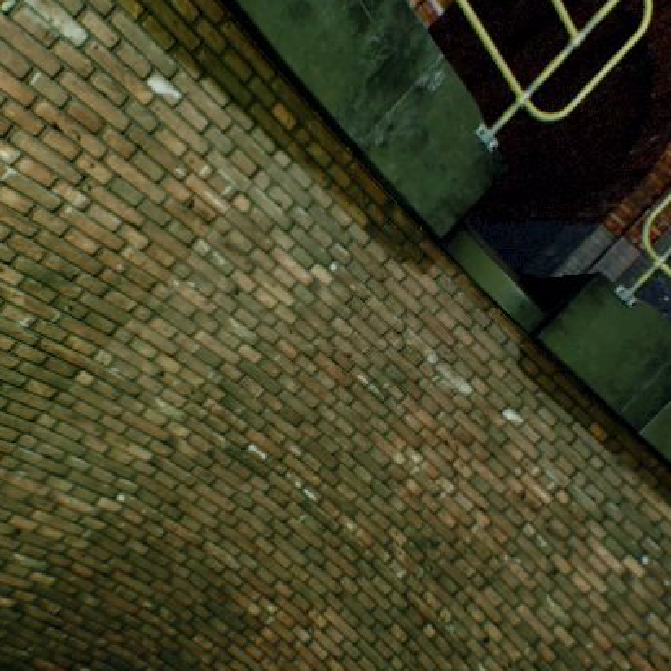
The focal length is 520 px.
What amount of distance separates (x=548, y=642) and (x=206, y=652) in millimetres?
2642

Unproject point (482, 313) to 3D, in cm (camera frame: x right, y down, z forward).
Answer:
(110, -16, 374)

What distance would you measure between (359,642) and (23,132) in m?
3.99

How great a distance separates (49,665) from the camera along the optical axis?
4164mm

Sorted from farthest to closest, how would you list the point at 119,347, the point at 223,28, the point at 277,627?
1. the point at 277,627
2. the point at 119,347
3. the point at 223,28

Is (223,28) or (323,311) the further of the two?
(323,311)

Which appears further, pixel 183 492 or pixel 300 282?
pixel 183 492

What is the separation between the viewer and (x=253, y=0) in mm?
2475

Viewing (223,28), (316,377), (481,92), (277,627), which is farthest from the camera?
(481,92)

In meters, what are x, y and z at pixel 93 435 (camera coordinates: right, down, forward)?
(-1.55, 0.66, 3.62)

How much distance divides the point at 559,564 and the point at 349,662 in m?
1.81

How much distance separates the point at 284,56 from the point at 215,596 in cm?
376

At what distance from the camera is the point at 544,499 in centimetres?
378

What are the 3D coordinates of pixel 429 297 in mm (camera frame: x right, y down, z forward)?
(692, -274, 3708)

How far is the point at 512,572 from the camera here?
3794 millimetres

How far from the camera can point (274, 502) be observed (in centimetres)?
400

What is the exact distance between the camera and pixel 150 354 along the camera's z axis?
350 cm

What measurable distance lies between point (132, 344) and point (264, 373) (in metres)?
0.85

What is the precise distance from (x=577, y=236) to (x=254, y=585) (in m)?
5.89

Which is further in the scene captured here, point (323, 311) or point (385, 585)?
point (385, 585)

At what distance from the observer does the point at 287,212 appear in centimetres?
335

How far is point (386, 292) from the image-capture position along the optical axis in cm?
366

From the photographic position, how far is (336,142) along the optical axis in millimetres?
3256
